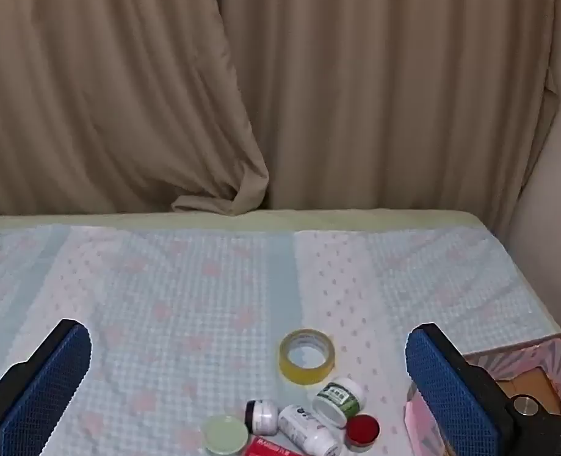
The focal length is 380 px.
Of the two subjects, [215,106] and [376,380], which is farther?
[215,106]

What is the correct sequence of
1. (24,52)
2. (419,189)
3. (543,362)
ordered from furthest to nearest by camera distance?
(419,189) > (24,52) > (543,362)

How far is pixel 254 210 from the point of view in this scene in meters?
1.11

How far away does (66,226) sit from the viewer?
1.01 m

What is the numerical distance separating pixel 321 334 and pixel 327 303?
4.23 inches

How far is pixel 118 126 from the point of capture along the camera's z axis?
0.93 metres

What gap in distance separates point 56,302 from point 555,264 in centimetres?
143.2

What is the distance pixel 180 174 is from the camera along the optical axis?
3.383 feet

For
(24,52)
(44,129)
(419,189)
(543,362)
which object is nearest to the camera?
(543,362)

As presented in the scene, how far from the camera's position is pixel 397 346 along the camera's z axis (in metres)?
0.70

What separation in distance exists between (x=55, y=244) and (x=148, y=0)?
70.3 centimetres

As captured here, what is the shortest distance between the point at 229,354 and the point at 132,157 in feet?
2.03

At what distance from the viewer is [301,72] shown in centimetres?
88.2

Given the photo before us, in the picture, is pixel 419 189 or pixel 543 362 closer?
pixel 543 362

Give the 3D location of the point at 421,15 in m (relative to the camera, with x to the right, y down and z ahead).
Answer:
(0.382, -0.552, 0.827)

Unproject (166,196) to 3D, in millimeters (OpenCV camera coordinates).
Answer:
(-353, -98, 1136)

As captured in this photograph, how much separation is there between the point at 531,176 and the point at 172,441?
1.32 metres

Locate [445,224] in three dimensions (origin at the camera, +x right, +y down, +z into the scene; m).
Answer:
(0.471, -0.008, 1.002)

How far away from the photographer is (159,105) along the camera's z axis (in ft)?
2.96

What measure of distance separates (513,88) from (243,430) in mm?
1177

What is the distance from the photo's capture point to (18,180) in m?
1.01

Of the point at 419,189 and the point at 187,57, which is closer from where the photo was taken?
the point at 187,57

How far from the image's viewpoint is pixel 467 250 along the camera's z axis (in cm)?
90.9
